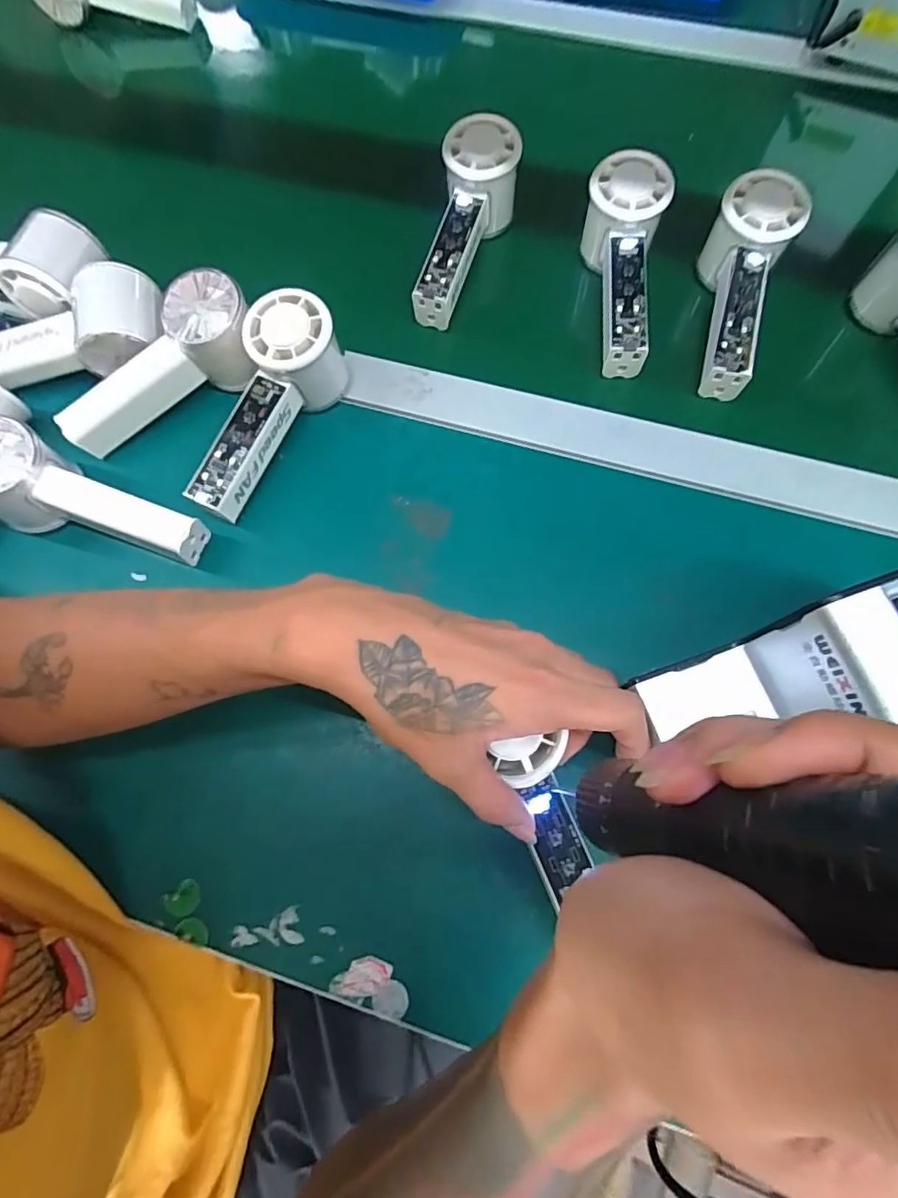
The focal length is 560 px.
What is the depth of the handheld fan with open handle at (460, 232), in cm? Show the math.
Edge pixels: (489, 113), (444, 331)
True size ≈ 17.0 cm
Size in pixels = √((489 - 444)² + (331 - 113)²) = 223 px
Depth = focal length · true size / size in pixels = 560 · 17.0 / 223 = 42.7 cm
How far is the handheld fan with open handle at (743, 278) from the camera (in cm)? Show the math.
Edge pixels: (778, 169), (697, 394)
True size ≈ 16.7 cm
Size in pixels = √((778 - 697)² + (394 - 169)²) = 239 px
Depth = focal length · true size / size in pixels = 560 · 16.7 / 239 = 39.1 cm
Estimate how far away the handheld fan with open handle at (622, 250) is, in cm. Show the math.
Edge pixels: (640, 149), (604, 378)
True size ≈ 16.6 cm
Size in pixels = √((640 - 604)² + (378 - 149)²) = 232 px
Depth = focal length · true size / size in pixels = 560 · 16.6 / 232 = 40.1 cm
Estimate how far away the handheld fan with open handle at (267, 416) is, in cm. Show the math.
Edge pixels: (314, 294), (234, 524)
True size ≈ 16.5 cm
Size in pixels = √((314 - 234)² + (524 - 294)²) = 244 px
Depth = focal length · true size / size in pixels = 560 · 16.5 / 244 = 37.9 cm
